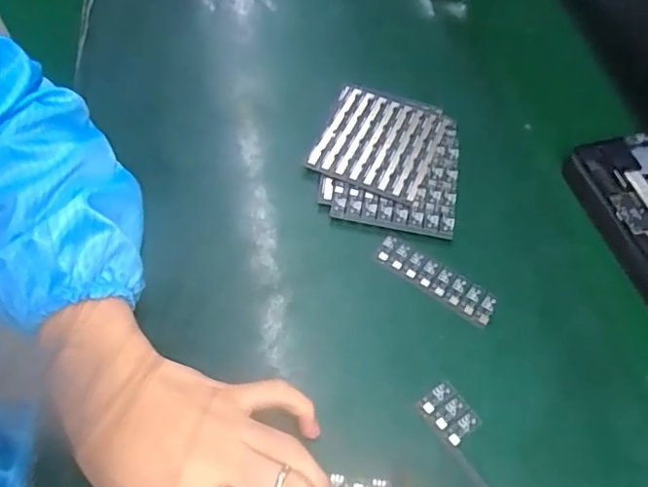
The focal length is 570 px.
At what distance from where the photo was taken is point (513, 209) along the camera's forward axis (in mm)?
468

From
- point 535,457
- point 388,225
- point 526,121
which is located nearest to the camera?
point 535,457

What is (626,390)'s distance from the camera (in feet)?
1.247

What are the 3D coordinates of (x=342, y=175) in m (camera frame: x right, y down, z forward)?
(0.015, -0.055, 0.460)

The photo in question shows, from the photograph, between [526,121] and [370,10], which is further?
[370,10]

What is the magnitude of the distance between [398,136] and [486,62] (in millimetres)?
170

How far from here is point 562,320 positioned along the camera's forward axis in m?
0.407

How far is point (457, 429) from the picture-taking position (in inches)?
14.14

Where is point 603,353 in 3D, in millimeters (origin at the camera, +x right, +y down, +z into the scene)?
(194, 76, 394)

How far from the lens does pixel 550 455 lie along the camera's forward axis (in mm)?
353

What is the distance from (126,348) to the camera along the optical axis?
0.331 meters

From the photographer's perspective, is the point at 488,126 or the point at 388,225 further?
the point at 488,126

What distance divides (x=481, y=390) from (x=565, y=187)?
0.203 metres

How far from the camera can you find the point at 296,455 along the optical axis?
0.308m

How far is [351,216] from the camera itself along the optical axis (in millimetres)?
439

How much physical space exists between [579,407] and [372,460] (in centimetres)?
14.2

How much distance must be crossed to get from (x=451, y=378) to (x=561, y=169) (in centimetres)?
22.3

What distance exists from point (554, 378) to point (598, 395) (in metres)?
0.030

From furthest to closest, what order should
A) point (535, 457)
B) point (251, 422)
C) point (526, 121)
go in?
1. point (526, 121)
2. point (535, 457)
3. point (251, 422)

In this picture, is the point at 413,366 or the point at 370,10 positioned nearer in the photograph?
the point at 413,366

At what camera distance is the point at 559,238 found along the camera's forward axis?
0.447 m

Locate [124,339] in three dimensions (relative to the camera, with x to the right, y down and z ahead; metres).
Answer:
(-0.118, 0.056, 0.334)

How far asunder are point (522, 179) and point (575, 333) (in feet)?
0.485
